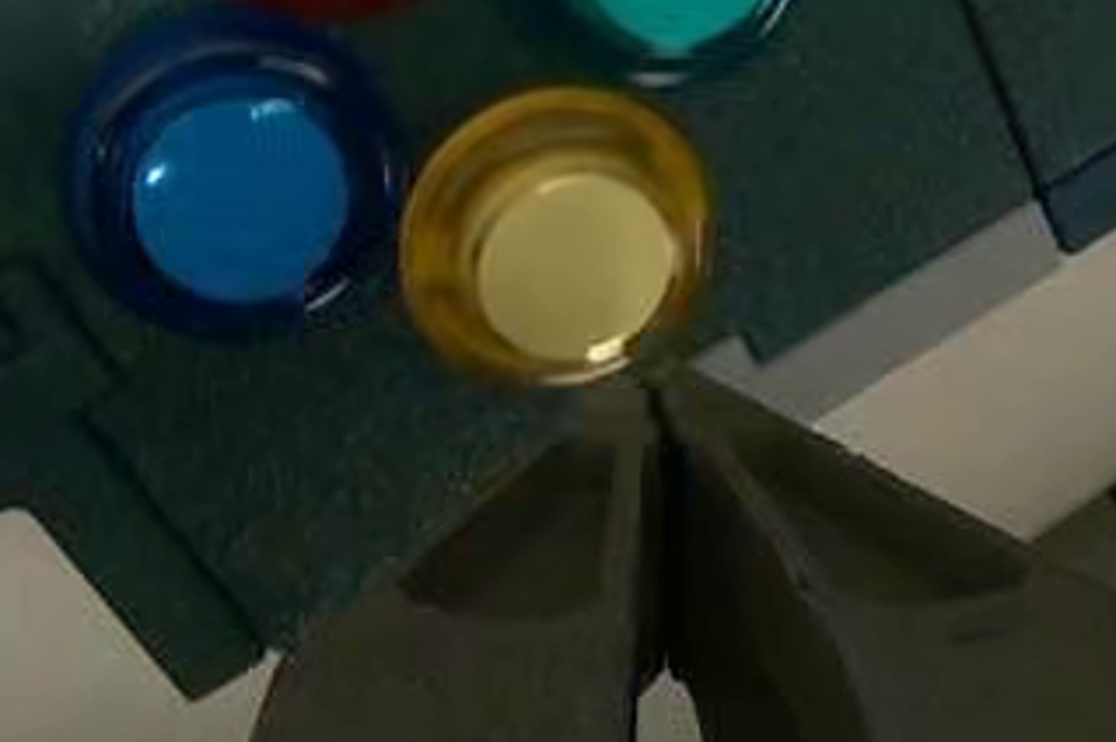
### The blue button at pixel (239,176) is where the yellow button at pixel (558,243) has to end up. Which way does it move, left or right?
left

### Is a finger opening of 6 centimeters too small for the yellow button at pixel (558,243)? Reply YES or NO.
NO

